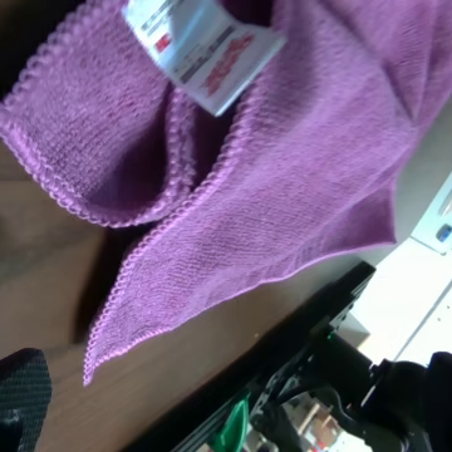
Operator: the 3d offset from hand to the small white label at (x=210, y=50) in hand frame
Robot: Left 4 millimeters; up 68 millimeters; forward 27 millimeters.
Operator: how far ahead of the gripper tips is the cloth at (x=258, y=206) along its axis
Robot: Around 98 millimeters.
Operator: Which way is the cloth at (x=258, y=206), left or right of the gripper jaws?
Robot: Right.
